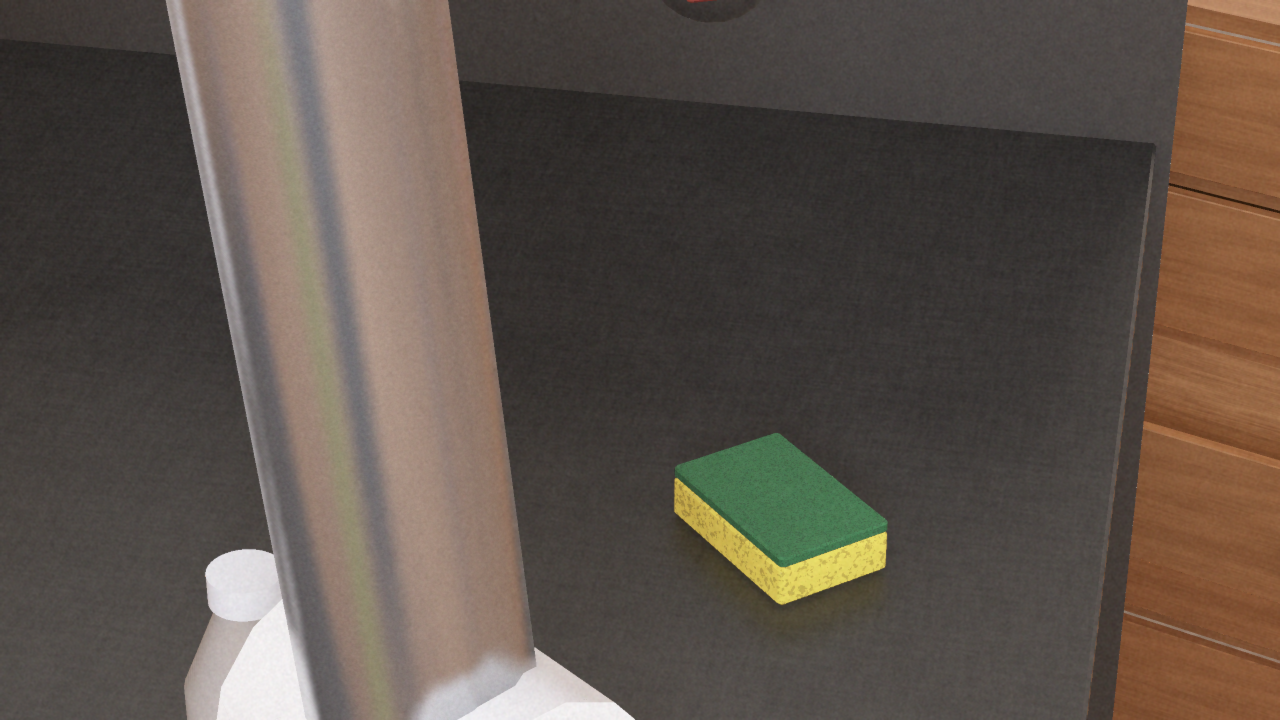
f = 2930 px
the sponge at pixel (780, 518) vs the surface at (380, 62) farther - the sponge at pixel (780, 518)
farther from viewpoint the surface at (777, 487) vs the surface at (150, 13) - the surface at (150, 13)
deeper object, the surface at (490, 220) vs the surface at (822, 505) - the surface at (490, 220)
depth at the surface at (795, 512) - 1.4 metres
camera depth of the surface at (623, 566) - 1.4 metres
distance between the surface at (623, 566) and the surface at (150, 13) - 0.7 metres
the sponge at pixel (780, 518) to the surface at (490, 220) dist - 0.4 metres
